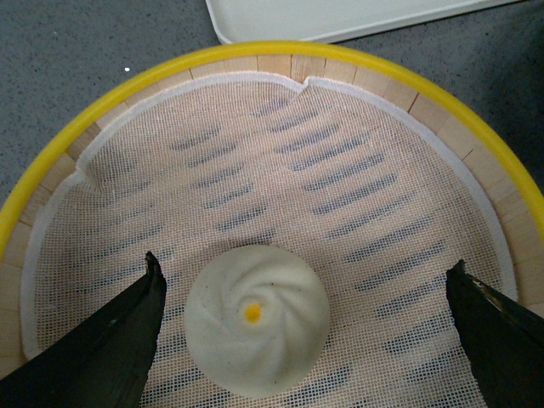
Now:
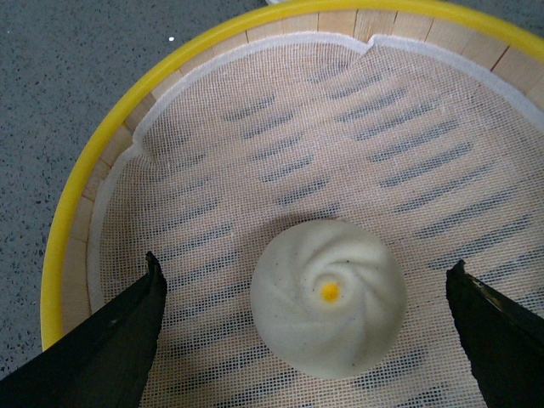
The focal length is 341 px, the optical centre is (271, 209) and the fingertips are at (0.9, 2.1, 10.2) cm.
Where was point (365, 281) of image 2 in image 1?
[286, 302]
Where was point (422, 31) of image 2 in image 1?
[348, 76]
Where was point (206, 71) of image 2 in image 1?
[152, 104]
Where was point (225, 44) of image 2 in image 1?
[170, 80]
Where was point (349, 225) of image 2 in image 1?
[278, 250]
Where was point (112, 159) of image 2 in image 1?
[54, 185]
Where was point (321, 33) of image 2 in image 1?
[261, 73]
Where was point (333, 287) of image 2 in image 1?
[256, 308]
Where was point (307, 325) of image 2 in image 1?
[231, 344]
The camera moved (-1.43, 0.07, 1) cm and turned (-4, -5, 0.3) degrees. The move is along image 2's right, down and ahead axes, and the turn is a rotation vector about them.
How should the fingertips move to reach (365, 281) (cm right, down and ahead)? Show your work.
In image 1: (286, 302)
Lens distortion: small
Corrected for the turn = (286, 302) rotated by (4, 5, -0.3) degrees = (316, 277)
Disparity in x = 316 - 365 = -49 px
Pixels from centre = 316 - 271 = 45 px
Depth = (focal length * move right - pixels from centre * move ahead) / disparity = (341 * (-1.43) - 45 * 1) / (-49) = (-487.63 - 45) / (-49) = -532.63 / (-49) = 10.9 cm
Right of the camera = (x - centre x) * depth / focal length = (365 - 271) * 10.9 / 341 = 3.0 cm
Down from the camera = (y - centre y) * depth / focal length = (281 - 209) * 10.9 / 341 = 2.3 cm
Offset = (right, down, depth) - fingertips = (3.0, 2.3, 10.9) - (0.9, 2.1, 10.2) = (2.1, 0.2, 0.7) cm
Would the fingertips close on that exact spot? maybe
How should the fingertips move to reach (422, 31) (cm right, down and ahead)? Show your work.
In image 1: (348, 76)
Lens distortion: small
Corrected for the turn = (348, 76) rotated by (4, 5, -0.3) degrees = (382, 44)
Disparity in x = 382 - 422 = -40 px
Pixels from centre = 382 - 271 = 111 px
Depth = (focal length * move right - pixels from centre * move ahead) / disparity = (341 * (-1.43) - 111 * 1) / (-40) = (-487.63 - 111) / (-40) = -598.63 / (-40) = 15.0 cm
Right of the camera = (x - centre x) * depth / focal length = (422 - 271) * 15.0 / 341 = 6.6 cm
Down from the camera = (y - centre y) * depth / focal length = (31 - 209) * 15.0 / 341 = -7.8 cm
Offset = (right, down, depth) - fingertips = (6.6, -7.8, 15.0) - (0.9, 2.1, 10.2) = (5.7, -9.9, 4.8) cm
Would the fingertips close on that exact spot? no
